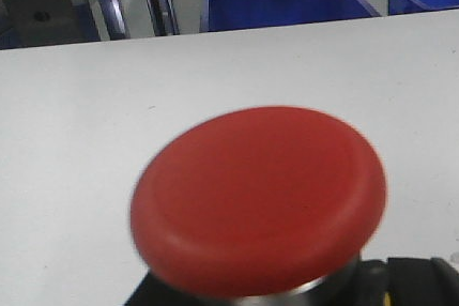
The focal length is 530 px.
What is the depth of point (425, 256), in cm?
15.1
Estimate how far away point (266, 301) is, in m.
0.07
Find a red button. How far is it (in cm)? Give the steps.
Pixel: (262, 199)
Edge pixels: (135, 242), (379, 161)
Size in pixels = sqrt((379 - 135)**2 + (242 - 161)**2) = 257 px
Actual size ~ 3.8 cm
Distance from the camera = focal length * actual size / size in pixels = 530 * 3.8 / 257 = 7.8 cm
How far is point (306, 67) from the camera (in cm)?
24.3
